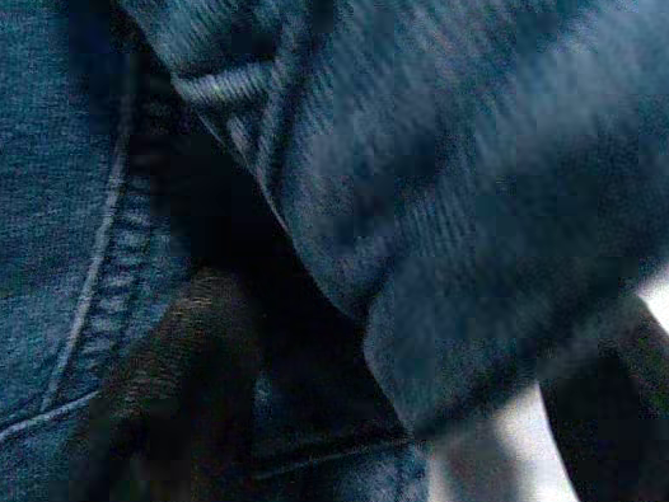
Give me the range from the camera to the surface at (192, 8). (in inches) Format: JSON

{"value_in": 2.2}

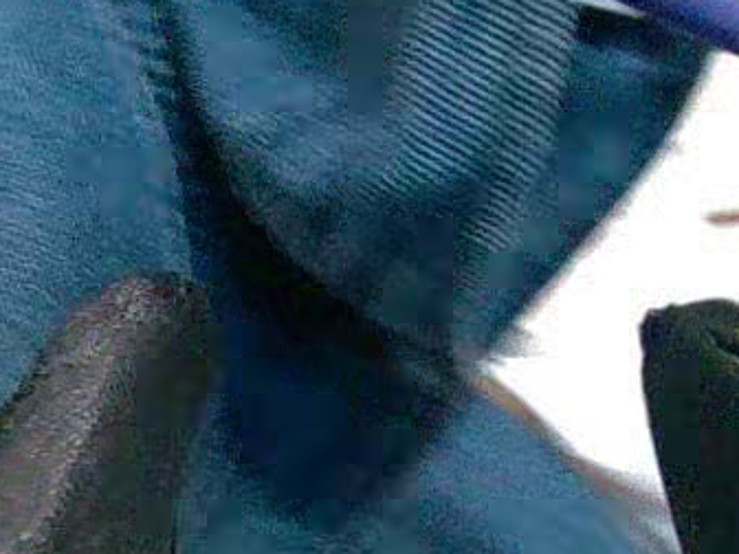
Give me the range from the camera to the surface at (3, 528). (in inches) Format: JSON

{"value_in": 2.4}

